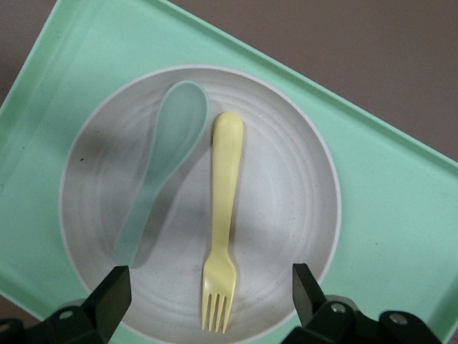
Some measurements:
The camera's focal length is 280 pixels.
**Suppose the image were accidentally flipped top-to-bottom. On which side of centre would the green tray seen at [395, 261] then be, left or right?**
right

**Nudging the green tray seen at [395, 261] so it sits nearer the image's vertical centre line means moving it which way, left or right?**
left

